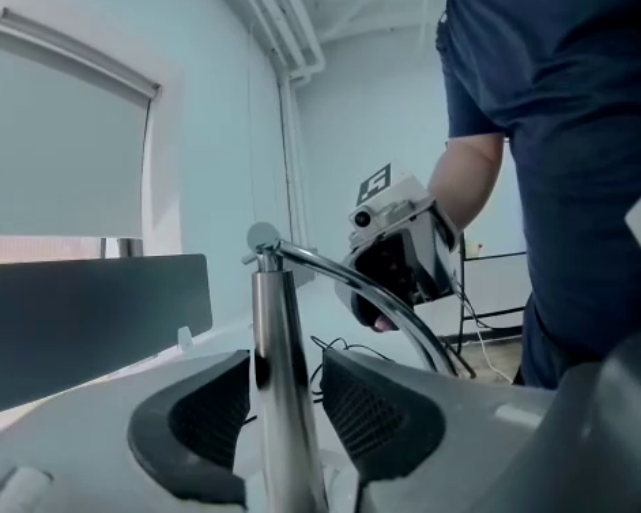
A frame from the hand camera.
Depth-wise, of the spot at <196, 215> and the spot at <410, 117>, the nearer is the spot at <196, 215>.
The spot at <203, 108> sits 0.67 meters from the camera.
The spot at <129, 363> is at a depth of 0.31 meters.
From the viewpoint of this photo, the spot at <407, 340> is 0.48 meters away.
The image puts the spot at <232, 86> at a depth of 0.87 meters.
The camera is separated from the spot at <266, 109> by 1.30 meters.
